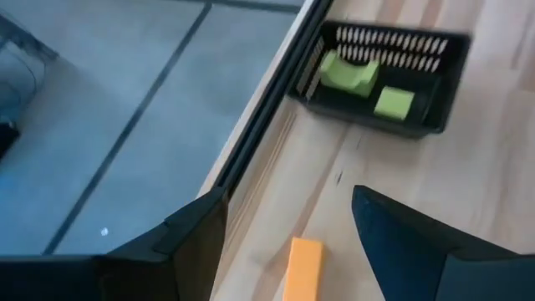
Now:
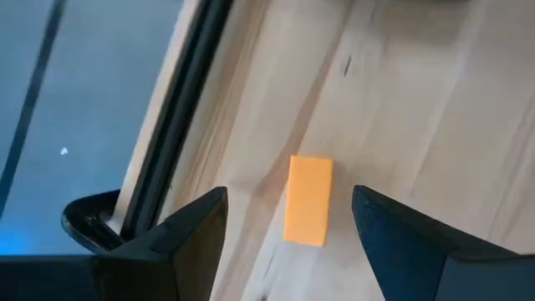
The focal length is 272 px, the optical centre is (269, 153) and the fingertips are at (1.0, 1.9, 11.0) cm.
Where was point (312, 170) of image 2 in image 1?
[306, 249]
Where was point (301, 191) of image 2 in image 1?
[298, 264]
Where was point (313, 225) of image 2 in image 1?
[306, 291]
